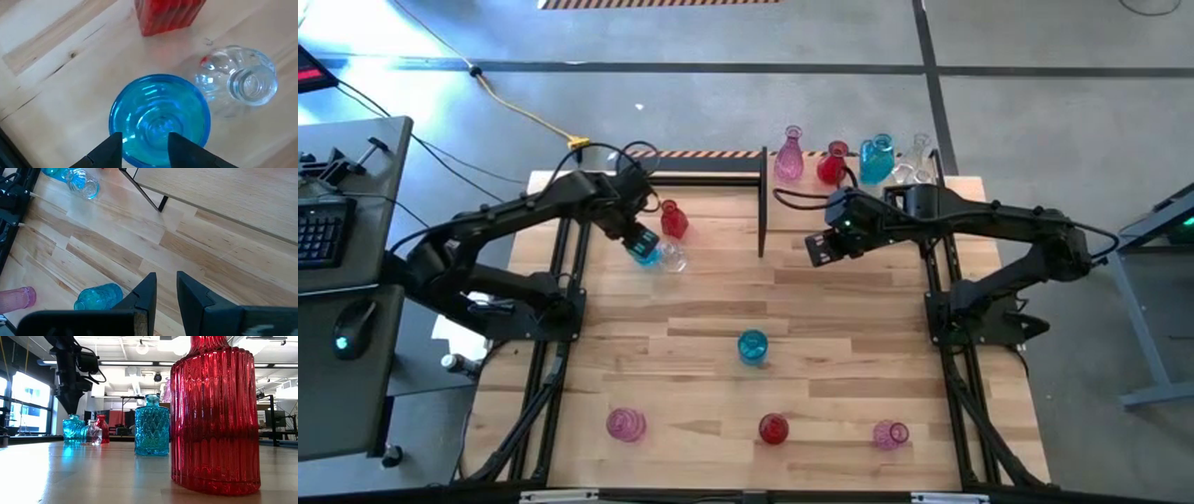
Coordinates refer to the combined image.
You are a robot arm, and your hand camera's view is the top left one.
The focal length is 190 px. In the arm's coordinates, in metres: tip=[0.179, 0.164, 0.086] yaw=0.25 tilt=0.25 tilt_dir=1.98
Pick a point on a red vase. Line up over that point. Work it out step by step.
Red vase: pixel (168, 15)
Where the gripper would land: (147, 134)
Offset right in the image ~ 0.017 m
Offset up in the image ~ 0.087 m
Image right, in the arm's axes = (cos(yaw), sin(yaw)) = (cos(0.25), sin(0.25)) = (0.969, 0.247)
Image up, in the arm's axes = (-sin(yaw), cos(yaw)) = (-0.247, 0.969)
Move = offset right * image right + offset up * image up = 0.017 * (0.969, 0.247) + 0.087 * (-0.247, 0.969) = (-0.005, 0.089) m
Target = tip + move = (0.179, 0.164) + (-0.005, 0.089) = (0.174, 0.253) m
Length of the move = sqrt((-0.005)**2 + 0.089**2) = 0.089 m
Already lined up (within 0.02 m)? 0.089 >= 0.02, so no
